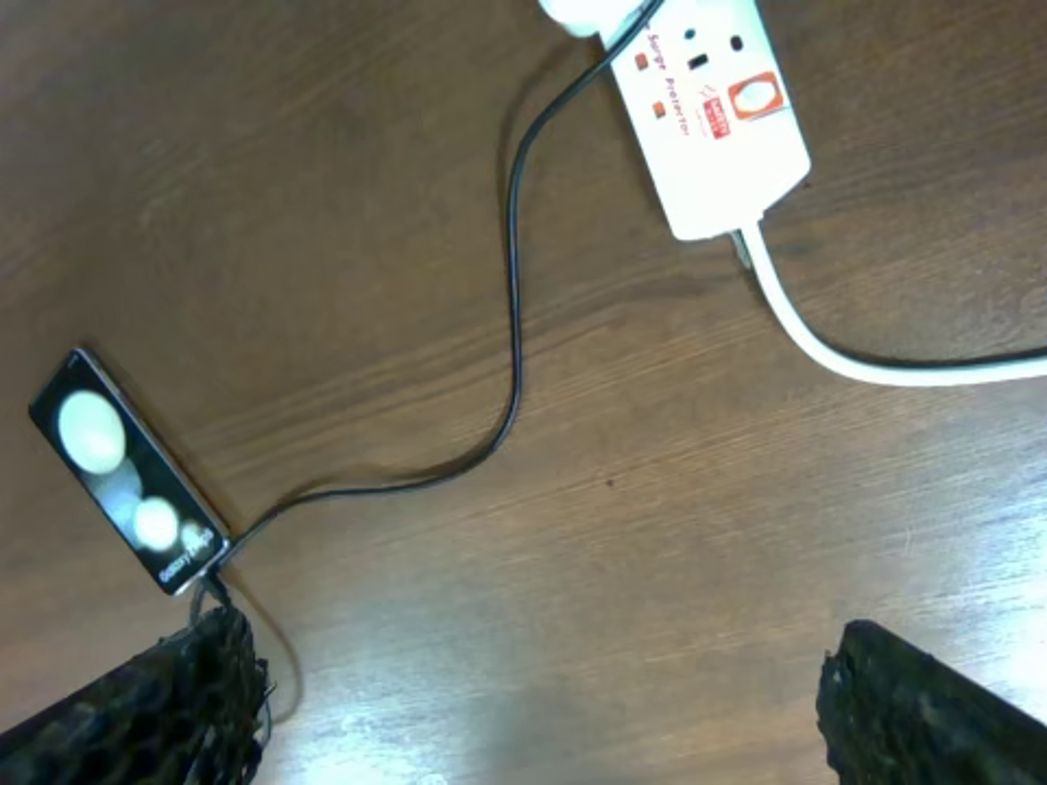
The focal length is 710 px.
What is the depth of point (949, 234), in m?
0.316
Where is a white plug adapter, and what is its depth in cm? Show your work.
Location: (699, 77)
Edge pixels: (640, 138), (783, 85)
Span in the image = √((783 - 640)² + (138 - 85)²) = 153 px
Physical span ≈ 6.5 cm
Depth = focal length · physical span / span in the image = 710 · 6.5 / 153 = 30.2 cm
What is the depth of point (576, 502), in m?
0.387
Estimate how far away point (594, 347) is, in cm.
36.9
